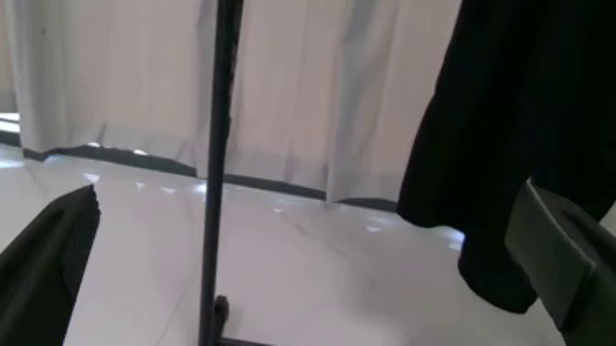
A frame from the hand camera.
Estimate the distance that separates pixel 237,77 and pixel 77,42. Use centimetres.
About 48.3 cm.
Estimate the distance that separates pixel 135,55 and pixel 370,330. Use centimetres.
About 102.7 cm.
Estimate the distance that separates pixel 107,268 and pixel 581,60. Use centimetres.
About 102.1 cm.
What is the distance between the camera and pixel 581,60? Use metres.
Maybe 0.670 m.
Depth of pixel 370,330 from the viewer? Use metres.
Looks like 1.177 m.
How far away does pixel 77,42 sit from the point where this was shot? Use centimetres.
Pixel 77,42 sits about 156.3 cm away.
